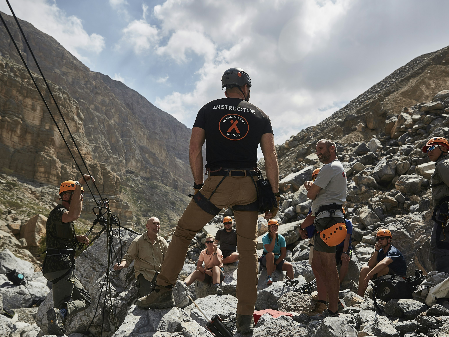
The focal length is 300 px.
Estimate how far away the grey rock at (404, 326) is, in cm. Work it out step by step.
Edge pixels: (395, 327), (417, 323)
Real span ~ 26.6 cm
Apparent span = sqrt((417 - 395)**2 + (327 - 323)**2) = 22 px
Distance = focal length * real span / apparent span = 300 * 26.6 / 22 = 362.7 cm
